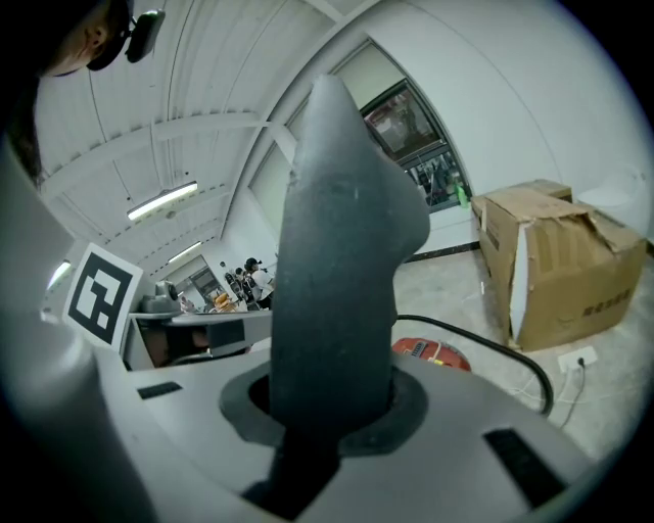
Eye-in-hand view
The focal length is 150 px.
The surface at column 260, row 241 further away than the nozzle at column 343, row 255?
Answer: Yes
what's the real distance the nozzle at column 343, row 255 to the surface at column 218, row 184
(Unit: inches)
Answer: Close to 153.5 in.
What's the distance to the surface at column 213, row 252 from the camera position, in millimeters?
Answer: 4793 mm or so.
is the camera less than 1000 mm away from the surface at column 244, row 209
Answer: No
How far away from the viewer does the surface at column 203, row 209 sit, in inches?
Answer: Somewhere near 123.5 in.
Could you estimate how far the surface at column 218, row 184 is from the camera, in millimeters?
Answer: 2678 mm or so.
